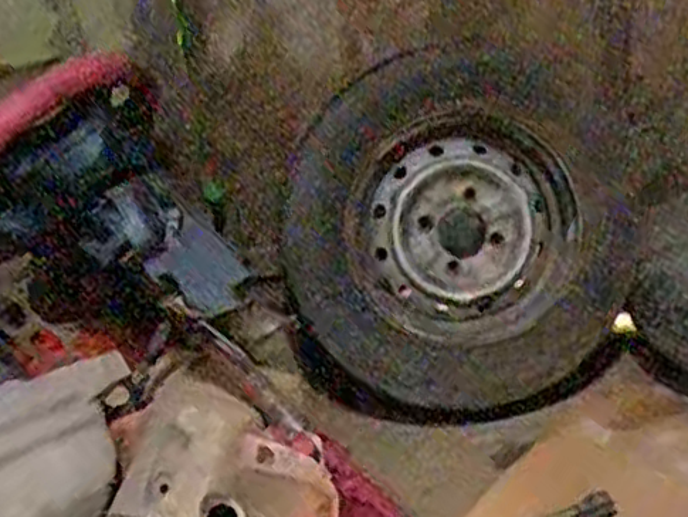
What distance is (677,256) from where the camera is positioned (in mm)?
1442

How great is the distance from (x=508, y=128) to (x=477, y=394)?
16.03 inches

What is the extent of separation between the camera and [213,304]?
1.159m

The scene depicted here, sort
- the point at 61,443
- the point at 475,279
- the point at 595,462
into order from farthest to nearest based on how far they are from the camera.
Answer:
the point at 475,279
the point at 595,462
the point at 61,443

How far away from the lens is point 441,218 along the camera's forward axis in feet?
4.416

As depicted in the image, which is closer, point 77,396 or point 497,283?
point 77,396

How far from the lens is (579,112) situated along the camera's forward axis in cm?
141.2

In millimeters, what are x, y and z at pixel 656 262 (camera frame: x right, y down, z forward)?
(498, 6, 1443)

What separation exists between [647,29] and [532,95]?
21.1 cm

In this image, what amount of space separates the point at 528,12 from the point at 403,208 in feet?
1.147

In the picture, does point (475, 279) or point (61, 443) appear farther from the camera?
point (475, 279)

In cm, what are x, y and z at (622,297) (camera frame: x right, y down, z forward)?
(43.9, 6.2, 142.7)

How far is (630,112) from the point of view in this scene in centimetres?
144.0

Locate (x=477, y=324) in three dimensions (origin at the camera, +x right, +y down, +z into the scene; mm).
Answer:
(205, 102, 1383)

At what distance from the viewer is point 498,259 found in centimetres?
137.0

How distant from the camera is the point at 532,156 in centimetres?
139.7

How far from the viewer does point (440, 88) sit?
4.239 ft

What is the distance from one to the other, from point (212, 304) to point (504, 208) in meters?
0.486

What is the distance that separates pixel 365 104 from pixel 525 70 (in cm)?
28.8

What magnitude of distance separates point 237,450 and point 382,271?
1.473 feet

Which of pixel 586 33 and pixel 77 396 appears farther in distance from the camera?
pixel 586 33

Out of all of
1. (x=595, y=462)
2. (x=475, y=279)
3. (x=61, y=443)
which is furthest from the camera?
(x=475, y=279)

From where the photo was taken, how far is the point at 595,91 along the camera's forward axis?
141.7cm
